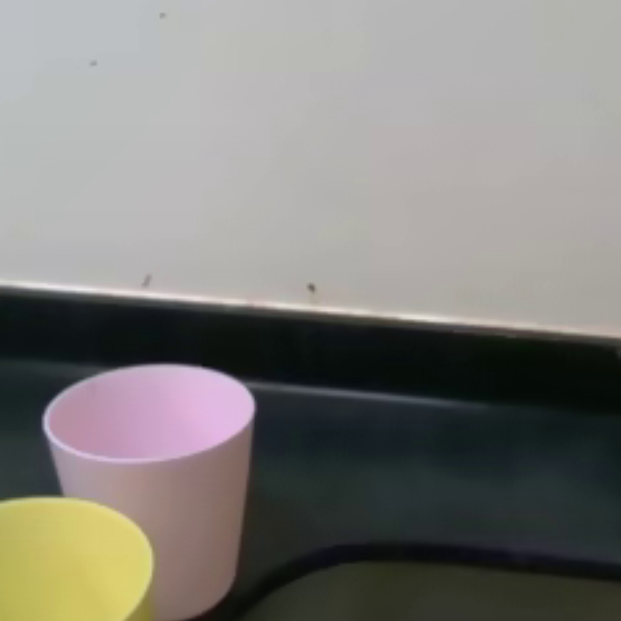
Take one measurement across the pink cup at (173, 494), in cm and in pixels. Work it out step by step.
Physical size ~ 9.8 cm
Edge pixels: (133, 368), (209, 608)
Size in the image = sqrt((209 - 133)**2 + (608 - 368)**2) = 252 px
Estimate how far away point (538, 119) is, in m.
0.454
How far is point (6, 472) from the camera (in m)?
0.415
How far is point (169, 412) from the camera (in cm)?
34.5
